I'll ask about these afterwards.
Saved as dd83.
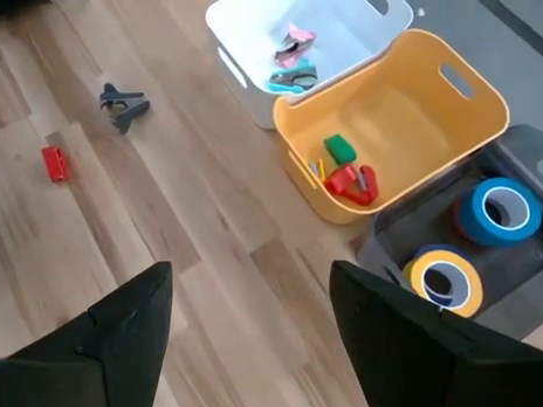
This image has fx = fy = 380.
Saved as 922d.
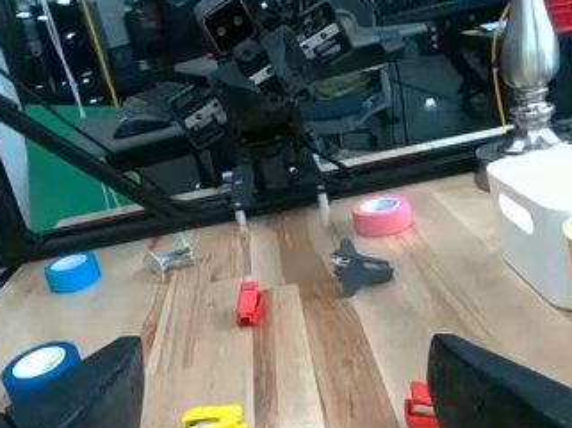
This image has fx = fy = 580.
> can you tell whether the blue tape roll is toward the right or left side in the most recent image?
left
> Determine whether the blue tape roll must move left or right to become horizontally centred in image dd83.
left
